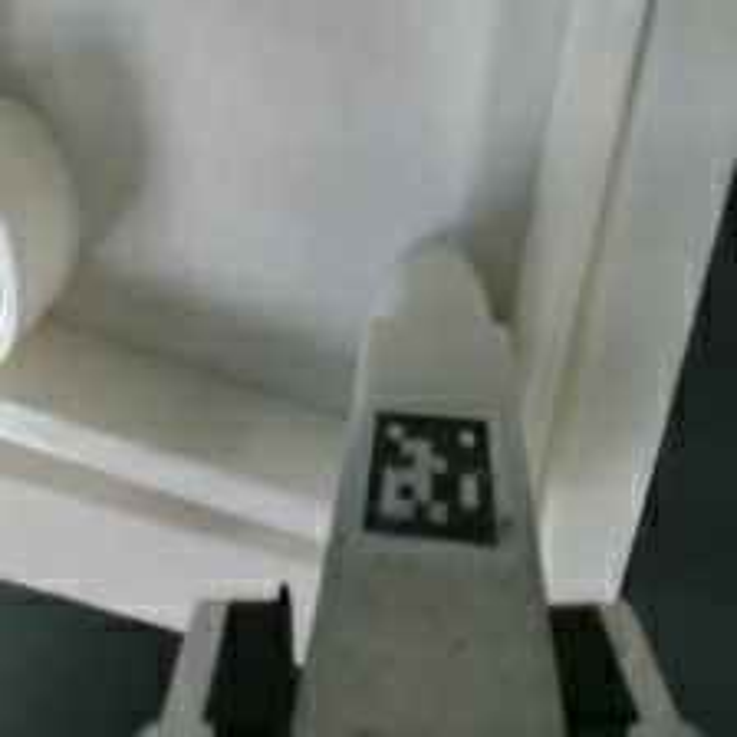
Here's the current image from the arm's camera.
Which object lies further away from the lens, the surface at x=692, y=705 or the round corner socket near x=27, y=231?
1. the surface at x=692, y=705
2. the round corner socket near x=27, y=231
1
Quick check: how far is the surface at x=712, y=702 from the round corner socket near x=27, y=231?
1. 34.4 cm
2. 21.9 cm
3. 54.0 cm
2
In this picture, how far from the camera is the surface at x=712, y=702?
1. 17.5 cm
2. 28.6 cm
3. 46.9 cm
4. 10.6 cm
1
am i right that the surface at x=4, y=666 is further from camera than the surface at x=422, y=123
1. Yes
2. No
1
